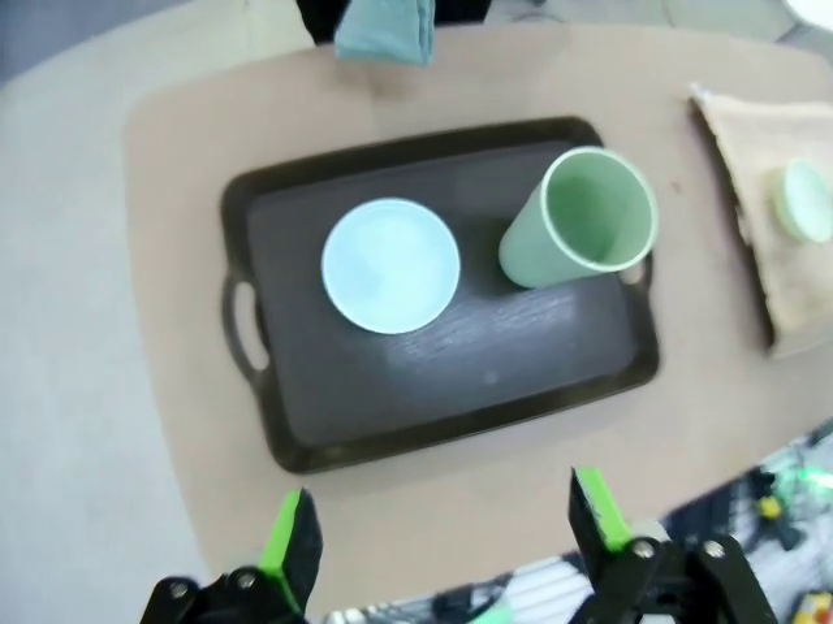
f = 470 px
Wider than 6 cm? I mean the pale blue bowl near column 392, row 256. True or false? -> True.
Quick check: how far is the pale blue bowl near column 392, row 256 from the dark tray near column 348, row 395? -> 13.5 cm.
